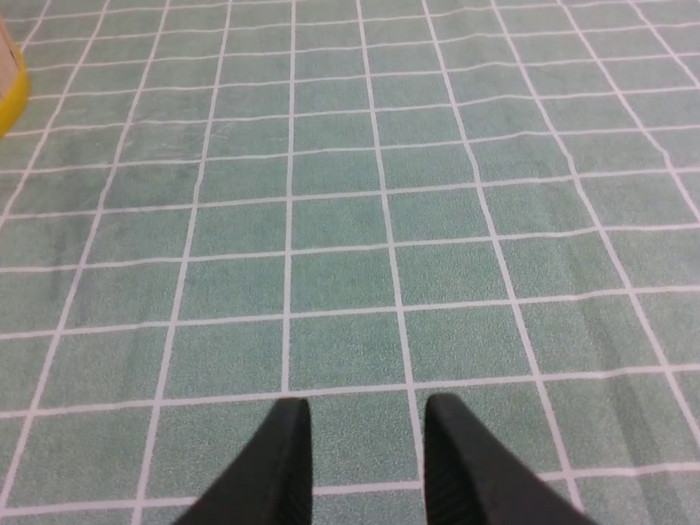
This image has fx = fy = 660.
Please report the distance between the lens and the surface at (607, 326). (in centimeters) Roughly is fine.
Estimated at 27cm.
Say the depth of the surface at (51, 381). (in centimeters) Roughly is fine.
Looks like 26cm.
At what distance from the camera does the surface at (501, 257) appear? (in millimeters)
Somewhere near 301mm.
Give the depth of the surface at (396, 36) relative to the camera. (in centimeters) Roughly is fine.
I'd say 46cm.
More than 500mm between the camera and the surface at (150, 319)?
no
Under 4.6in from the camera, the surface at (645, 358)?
no
